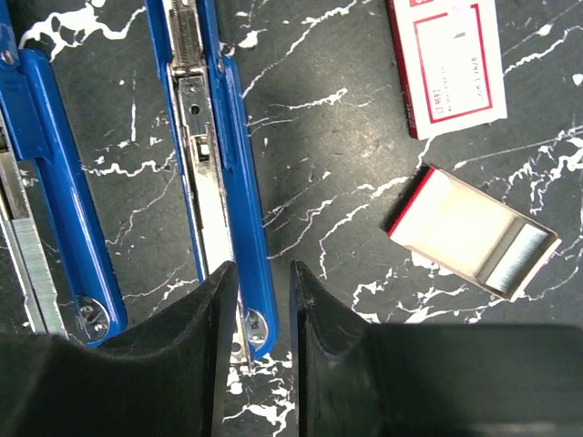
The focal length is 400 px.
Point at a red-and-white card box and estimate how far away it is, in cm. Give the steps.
Pixel: (446, 29)
Endpoints: (400, 70), (500, 53)
Apparent size = sqrt((500 - 400)**2 + (70 - 53)**2) = 101 px
Real size ~ 4.1 cm
Depth = focal length * real size / apparent size = 400 * 4.1 / 101 = 16.2 cm
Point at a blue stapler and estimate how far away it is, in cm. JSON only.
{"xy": [197, 72], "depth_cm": 15.5}
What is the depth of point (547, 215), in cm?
19.1
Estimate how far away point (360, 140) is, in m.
0.18
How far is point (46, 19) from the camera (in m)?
0.17
